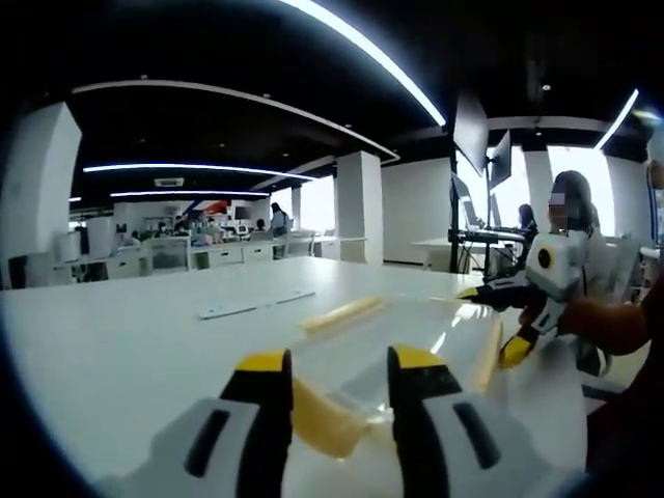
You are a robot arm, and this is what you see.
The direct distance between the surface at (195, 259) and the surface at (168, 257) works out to 0.54 meters.
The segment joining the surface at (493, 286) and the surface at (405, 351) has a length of 0.21 meters.
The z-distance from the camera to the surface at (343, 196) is 4.69 meters.
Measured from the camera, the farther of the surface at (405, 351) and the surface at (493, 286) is the surface at (493, 286).
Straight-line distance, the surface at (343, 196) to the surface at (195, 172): 4.03 meters.
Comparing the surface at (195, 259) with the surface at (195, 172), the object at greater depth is the surface at (195, 172).
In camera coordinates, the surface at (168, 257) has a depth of 1.56 meters.
